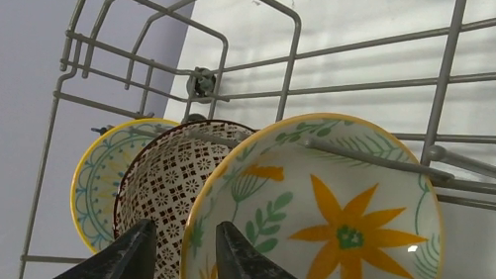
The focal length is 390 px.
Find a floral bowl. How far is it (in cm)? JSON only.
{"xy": [102, 166], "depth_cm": 30.6}
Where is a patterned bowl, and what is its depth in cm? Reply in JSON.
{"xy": [347, 224], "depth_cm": 19.5}
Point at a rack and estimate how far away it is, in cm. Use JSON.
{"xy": [206, 87], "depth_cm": 38.6}
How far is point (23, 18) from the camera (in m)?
0.416
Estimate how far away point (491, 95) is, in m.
0.180
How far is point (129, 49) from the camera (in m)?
0.479
